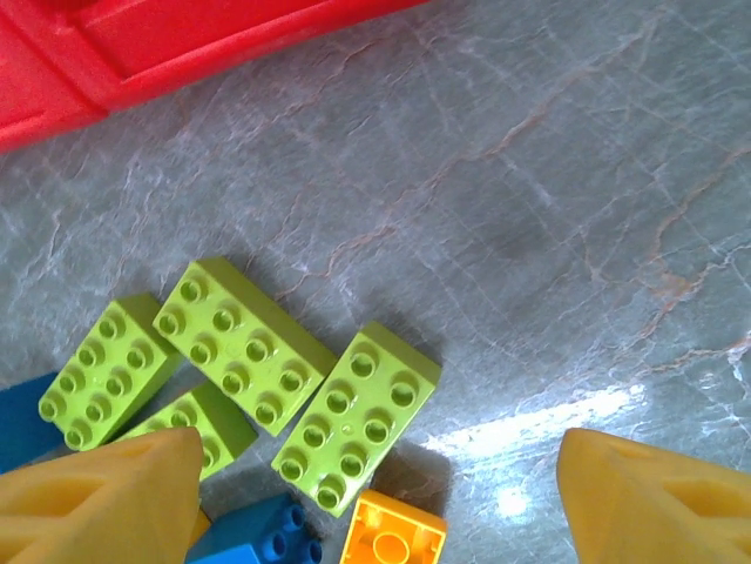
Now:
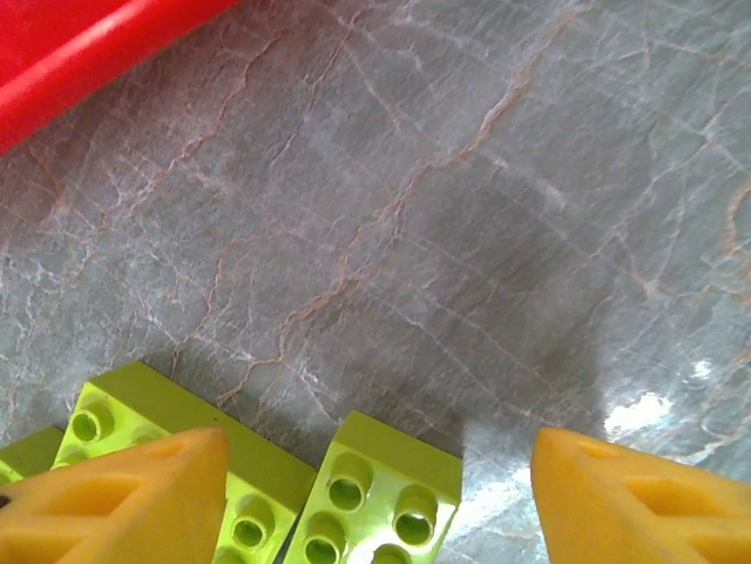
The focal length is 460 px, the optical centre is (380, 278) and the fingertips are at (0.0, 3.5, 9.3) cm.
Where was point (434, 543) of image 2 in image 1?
[415, 406]
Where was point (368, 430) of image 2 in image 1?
[382, 332]
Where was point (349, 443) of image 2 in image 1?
[369, 335]
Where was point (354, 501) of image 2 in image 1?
[366, 372]
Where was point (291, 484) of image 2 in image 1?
[321, 359]
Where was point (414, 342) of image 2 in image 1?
[426, 280]
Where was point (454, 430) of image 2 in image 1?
[441, 347]
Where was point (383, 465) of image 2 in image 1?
[389, 354]
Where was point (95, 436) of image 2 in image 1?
[196, 298]
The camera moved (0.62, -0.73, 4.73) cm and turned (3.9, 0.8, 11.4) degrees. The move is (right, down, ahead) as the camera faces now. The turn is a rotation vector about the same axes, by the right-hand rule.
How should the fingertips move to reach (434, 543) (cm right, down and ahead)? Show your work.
Match in image 1: (415, 406)
Lens distortion: small
Without the rotation = (415, 406) rotated by (-3.9, -0.8, -11.4) degrees = (437, 431)
Disparity in y = 431 - 543 = -112 px
Pixels from centre = 431 - 278 = 153 px
Depth = (focal length * move down - pixels from centre * move ahead) / disparity = (460 * (-0.73) - 153 * 4.73) / (-112) = (-335.8 - 723.69) / (-112) = -1059.49 / (-112) = 9.5 cm
Right of the camera = (x - centre x) * depth / focal length = (434 - 380) * 9.5 / 460 = 1.1 cm
Down from the camera = (y - centre y) * depth / focal length = (543 - 278) * 9.5 / 460 = 5.5 cm
From the fingertips = (right, down, depth) - fingertips = (1.1, 5.5, 9.5) - (0.0, 3.5, 9.3) = (1.1, 2.0, 0.2) cm
Is that point where the fingertips would close? no
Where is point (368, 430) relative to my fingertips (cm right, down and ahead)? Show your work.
Match in image 1: (382, 332)
Lens distortion: small
Without the rotation = (382, 332) rotated by (-3.9, -0.8, -11.4) degrees = (389, 363)
Disparity in y = 363 - 430 = -67 px
Pixels from centre = 363 - 278 = 85 px
Depth = (focal length * move down - pixels from centre * move ahead) / disparity = (460 * (-0.73) - 85 * 4.73) / (-67) = (-335.8 - 402.05) / (-67) = -737.85 / (-67) = 11.0 cm
Right of the camera = (x - centre x) * depth / focal length = (368 - 380) * 11.0 / 460 = -0.3 cm
Down from the camera = (y - centre y) * depth / focal length = (430 - 278) * 11.0 / 460 = 3.6 cm
From the fingertips = (right, down, depth) - fingertips = (-0.3, 3.6, 11.0) - (0.0, 3.5, 9.3) = (-0.3, 0.1, 1.7) cm
Is that point where the fingertips would close? maybe
